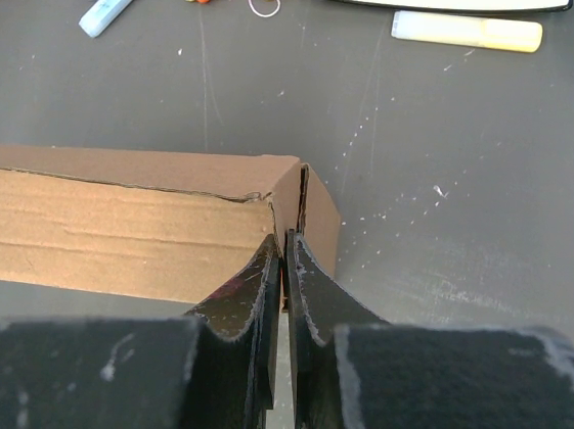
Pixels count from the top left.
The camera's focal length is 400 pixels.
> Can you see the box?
yes
